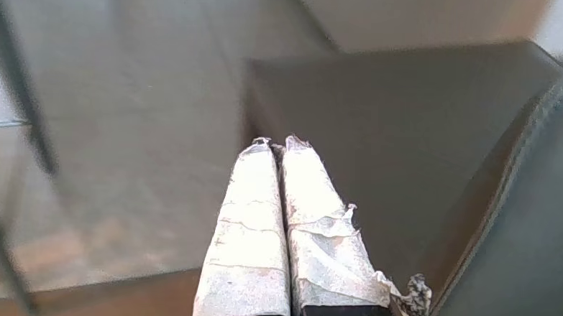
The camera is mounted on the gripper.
> Please determine how far apart the spot at (83, 279) and the spot at (543, 208) are. Answer in m.
0.962
> Compute the depth of the spot at (83, 279) in camera coordinates. Answer in m.
0.960
> does the camera sit more than 0.8 m from the spot at (308, 131)
nope
